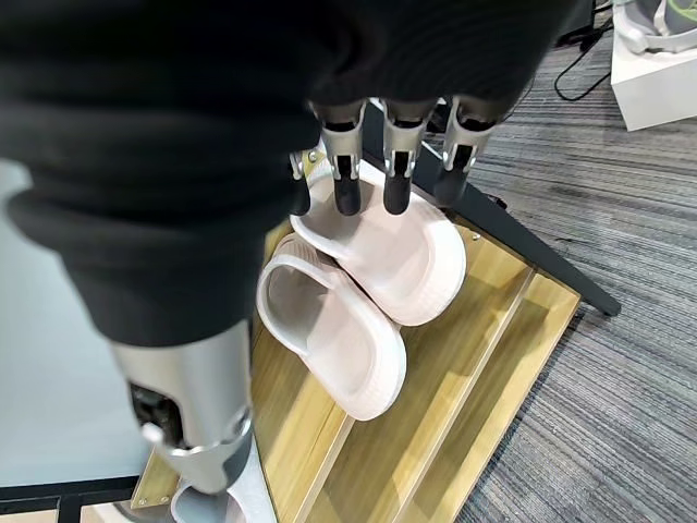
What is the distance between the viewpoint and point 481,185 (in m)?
0.752

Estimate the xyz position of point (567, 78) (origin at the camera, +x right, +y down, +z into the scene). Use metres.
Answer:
(0.459, -0.390, 0.667)

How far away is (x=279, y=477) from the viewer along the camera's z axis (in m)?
0.359

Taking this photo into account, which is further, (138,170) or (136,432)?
(136,432)

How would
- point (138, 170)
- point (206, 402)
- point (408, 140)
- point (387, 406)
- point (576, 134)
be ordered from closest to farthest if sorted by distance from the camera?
point (138, 170) → point (206, 402) → point (408, 140) → point (387, 406) → point (576, 134)

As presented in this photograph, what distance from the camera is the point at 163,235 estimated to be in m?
0.045

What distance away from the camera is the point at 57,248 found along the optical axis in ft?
0.147

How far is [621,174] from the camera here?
0.563 metres

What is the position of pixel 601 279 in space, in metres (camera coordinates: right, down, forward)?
(0.433, 0.002, 0.553)

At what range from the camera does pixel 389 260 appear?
0.902ft

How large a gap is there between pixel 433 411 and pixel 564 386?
0.896ft

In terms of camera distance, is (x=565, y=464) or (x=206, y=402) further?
(x=565, y=464)

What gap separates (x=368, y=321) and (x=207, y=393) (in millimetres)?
223

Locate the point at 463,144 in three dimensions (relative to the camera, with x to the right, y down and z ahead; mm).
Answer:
(49, -51, 130)

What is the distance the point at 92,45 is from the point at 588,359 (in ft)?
2.236

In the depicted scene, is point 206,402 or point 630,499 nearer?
point 206,402

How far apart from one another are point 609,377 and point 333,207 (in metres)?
0.514

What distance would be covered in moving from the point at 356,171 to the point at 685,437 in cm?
60.1

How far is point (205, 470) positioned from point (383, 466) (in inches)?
17.95

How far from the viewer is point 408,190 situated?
16.4 centimetres

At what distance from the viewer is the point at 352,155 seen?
13.6 cm

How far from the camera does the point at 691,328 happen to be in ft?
1.513

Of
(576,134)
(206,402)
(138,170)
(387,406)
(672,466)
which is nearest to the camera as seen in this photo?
(138,170)
